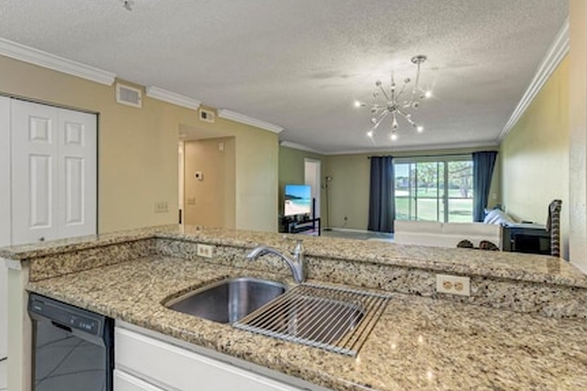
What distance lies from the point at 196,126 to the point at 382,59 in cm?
251

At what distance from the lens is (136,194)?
350 cm

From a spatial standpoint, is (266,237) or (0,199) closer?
(266,237)

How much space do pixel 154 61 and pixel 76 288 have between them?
2087 millimetres

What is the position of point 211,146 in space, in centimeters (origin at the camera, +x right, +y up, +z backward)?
(-126, 78, -525)

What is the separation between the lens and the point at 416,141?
674 centimetres

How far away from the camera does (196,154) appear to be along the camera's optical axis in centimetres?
547

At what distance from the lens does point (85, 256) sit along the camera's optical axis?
1672mm

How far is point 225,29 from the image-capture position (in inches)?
86.8

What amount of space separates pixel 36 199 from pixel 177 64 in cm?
156

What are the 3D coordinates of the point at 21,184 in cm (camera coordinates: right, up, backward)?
(-207, 9, -266)

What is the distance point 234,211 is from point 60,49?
293cm

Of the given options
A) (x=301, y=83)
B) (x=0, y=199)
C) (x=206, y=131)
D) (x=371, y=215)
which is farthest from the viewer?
(x=371, y=215)

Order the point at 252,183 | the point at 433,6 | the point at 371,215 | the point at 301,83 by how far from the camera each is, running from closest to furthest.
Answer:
the point at 433,6
the point at 301,83
the point at 252,183
the point at 371,215

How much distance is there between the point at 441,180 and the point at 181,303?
305 inches

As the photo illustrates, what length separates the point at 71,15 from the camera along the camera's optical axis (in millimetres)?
2087

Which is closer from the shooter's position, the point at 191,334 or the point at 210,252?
the point at 191,334

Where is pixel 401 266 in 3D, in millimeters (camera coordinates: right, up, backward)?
(412, -266, -1233)

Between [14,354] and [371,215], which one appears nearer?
[14,354]

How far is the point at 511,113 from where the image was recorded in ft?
14.1

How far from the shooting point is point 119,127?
10.8ft

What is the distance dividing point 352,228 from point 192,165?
494 cm

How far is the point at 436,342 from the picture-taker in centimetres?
86
